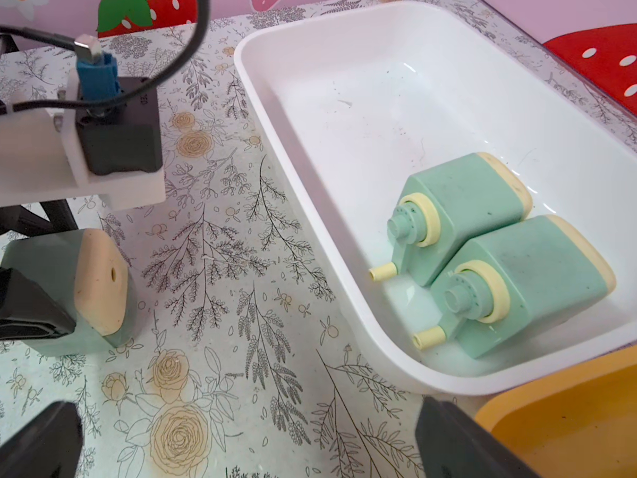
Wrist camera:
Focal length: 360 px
<question>how far between the surface at column 234, row 396 and the surface at column 423, row 97
a: 71.1 cm b: 136.6 cm c: 37.0 cm d: 19.2 cm</question>
<answer>c: 37.0 cm</answer>
<question>What's the z-distance of the surface at column 234, row 396 from the camera?
a: 52.6 cm b: 24.3 cm</question>
<answer>b: 24.3 cm</answer>
<question>depth from camera for the surface at column 476, row 55
a: 40.1 cm b: 24.8 cm c: 15.3 cm d: 65.1 cm</question>
<answer>a: 40.1 cm</answer>
<question>In the actual world, the surface at column 476, row 55 is how far from the surface at column 19, row 422?
a: 50.0 cm b: 15.5 cm c: 27.9 cm</question>
<answer>a: 50.0 cm</answer>
<question>what depth is the surface at column 324, row 419 at
a: 44.9 cm b: 24.7 cm</question>
<answer>b: 24.7 cm</answer>
<question>Hey, which is nearer the camera, the surface at column 127, row 108 or the surface at column 278, row 157?
a: the surface at column 278, row 157 b: the surface at column 127, row 108</question>
<answer>b: the surface at column 127, row 108</answer>
<question>Is the surface at column 19, row 422 or the surface at column 423, row 97 the nearer one?
a: the surface at column 19, row 422 b: the surface at column 423, row 97</question>
<answer>a: the surface at column 19, row 422</answer>
